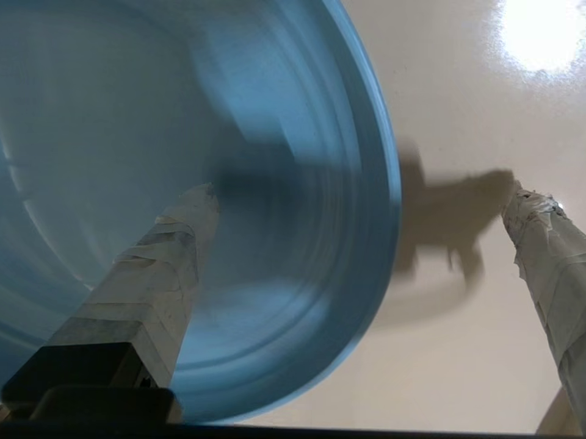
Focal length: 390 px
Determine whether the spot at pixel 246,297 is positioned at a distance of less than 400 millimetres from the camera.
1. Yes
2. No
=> 1.
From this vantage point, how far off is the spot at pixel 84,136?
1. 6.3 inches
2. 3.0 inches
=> 1.
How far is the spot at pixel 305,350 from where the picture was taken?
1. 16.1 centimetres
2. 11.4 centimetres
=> 1.
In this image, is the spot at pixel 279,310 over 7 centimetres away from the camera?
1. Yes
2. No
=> 1.
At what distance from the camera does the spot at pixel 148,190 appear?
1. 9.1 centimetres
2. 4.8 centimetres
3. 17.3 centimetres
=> 3.
